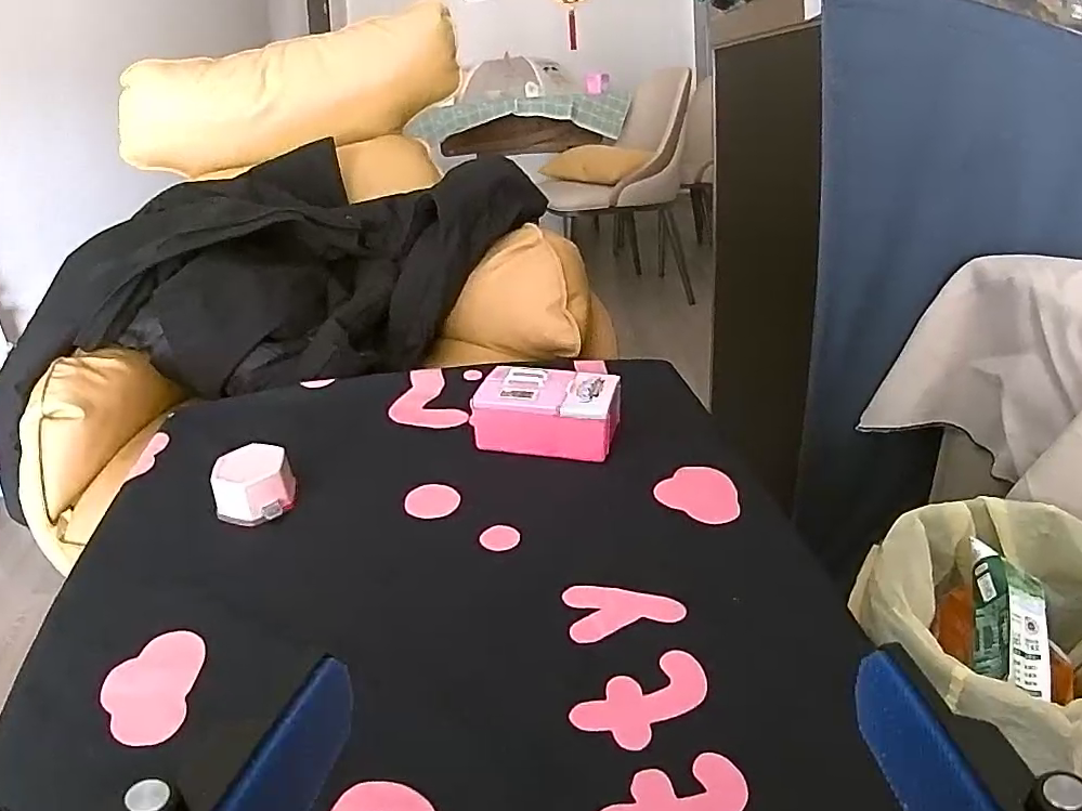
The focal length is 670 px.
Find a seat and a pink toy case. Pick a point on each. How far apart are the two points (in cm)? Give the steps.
Seat: pixel (201, 119), depth ≈ 87.4 cm
Pink toy case: pixel (526, 408), depth ≈ 51.3 cm
Gap in the image plane ≈ 85.1 cm
Depth gap = 87.4 - 51.3 = 36.1 cm
Distance = √(gap in the image plane² + depth gap²) = √(85.1² + 36.1²) = 92.4 cm
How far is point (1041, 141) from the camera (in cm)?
50.8
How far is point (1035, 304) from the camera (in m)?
0.471
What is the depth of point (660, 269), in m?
2.792
